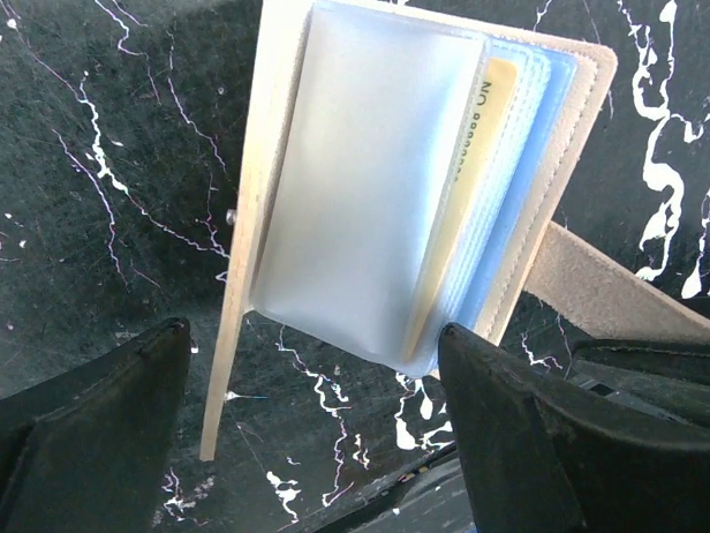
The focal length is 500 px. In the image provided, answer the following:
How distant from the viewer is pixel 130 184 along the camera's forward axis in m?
0.14

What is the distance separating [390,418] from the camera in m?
0.24

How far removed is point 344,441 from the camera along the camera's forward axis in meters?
0.23

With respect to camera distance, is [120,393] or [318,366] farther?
[318,366]

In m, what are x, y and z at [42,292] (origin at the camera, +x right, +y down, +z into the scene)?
(-0.098, 0.008, 0.148)

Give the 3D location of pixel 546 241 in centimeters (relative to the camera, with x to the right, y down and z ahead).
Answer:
(5.0, -0.6, 13.5)

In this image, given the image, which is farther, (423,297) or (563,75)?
(423,297)

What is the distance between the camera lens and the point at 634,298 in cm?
12.0

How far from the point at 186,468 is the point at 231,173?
5.09 inches

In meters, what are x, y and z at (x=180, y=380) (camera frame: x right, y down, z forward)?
(-0.050, 0.032, 0.139)

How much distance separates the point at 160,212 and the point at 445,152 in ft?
0.29

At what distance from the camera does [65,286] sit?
5.90 inches

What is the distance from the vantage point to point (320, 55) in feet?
0.40

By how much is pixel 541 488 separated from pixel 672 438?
25 mm

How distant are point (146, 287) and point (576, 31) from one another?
0.17 m

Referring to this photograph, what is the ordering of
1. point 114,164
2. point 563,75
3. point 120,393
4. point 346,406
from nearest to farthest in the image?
point 120,393 → point 563,75 → point 114,164 → point 346,406

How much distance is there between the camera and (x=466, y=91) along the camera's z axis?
11.7 centimetres

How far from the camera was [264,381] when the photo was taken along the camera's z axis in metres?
0.20

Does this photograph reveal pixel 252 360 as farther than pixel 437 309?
Yes

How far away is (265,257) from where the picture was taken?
146 mm

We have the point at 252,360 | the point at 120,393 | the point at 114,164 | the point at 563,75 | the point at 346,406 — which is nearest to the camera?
the point at 120,393

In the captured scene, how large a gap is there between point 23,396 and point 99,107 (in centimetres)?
8.3

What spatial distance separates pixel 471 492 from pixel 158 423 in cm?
7.8
